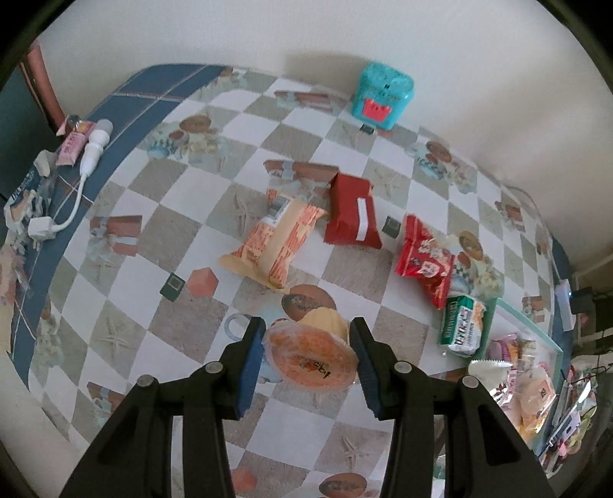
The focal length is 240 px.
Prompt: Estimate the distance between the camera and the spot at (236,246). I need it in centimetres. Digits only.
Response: 22.6

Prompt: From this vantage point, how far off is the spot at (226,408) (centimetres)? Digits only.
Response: 6.3

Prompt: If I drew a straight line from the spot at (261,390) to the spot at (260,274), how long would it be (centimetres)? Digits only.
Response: 10.5

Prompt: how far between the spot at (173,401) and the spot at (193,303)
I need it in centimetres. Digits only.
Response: 15.4

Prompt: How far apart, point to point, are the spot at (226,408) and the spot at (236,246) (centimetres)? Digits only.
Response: 18.0

